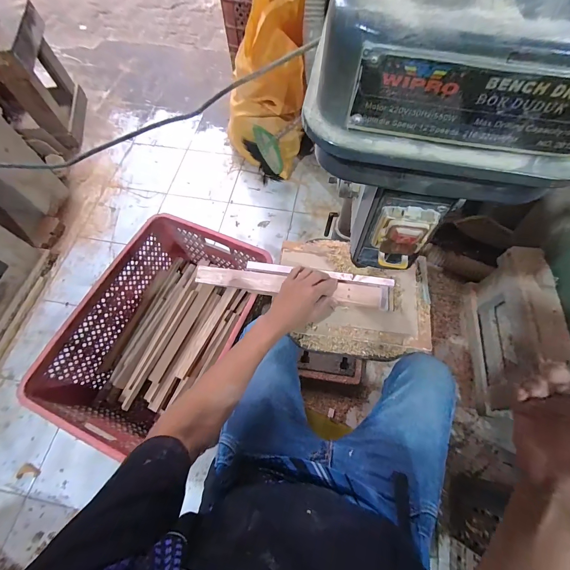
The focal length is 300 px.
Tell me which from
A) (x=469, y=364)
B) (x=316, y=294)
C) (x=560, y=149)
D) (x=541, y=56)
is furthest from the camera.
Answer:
(x=469, y=364)

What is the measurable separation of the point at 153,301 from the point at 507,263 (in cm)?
109.0

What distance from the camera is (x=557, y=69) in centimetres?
14.2

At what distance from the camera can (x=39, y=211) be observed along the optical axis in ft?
4.042

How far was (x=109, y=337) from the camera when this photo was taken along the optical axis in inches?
36.88

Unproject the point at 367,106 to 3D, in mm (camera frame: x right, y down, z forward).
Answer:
(48, -103, 174)

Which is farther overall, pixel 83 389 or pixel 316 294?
pixel 83 389

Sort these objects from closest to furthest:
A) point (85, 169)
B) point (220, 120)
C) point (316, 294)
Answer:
point (316, 294), point (85, 169), point (220, 120)

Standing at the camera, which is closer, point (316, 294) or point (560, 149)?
point (560, 149)

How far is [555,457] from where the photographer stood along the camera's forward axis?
12.79 inches

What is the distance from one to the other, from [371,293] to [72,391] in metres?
0.870

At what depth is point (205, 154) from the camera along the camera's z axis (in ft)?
4.986

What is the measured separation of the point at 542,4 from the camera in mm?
145

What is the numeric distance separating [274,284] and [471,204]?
1.000 metres

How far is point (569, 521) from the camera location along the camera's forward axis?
0.308 m

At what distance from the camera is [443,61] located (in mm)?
148

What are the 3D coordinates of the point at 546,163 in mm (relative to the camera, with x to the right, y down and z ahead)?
(158, -74, 183)

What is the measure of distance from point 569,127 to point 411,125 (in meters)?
0.081

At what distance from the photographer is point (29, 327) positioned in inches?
43.38

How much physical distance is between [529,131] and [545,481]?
36.5 centimetres

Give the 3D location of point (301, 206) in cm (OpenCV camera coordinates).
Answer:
(7.4, -34.7, 133.2)

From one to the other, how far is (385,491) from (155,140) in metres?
1.691

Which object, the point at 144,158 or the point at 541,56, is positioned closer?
the point at 541,56
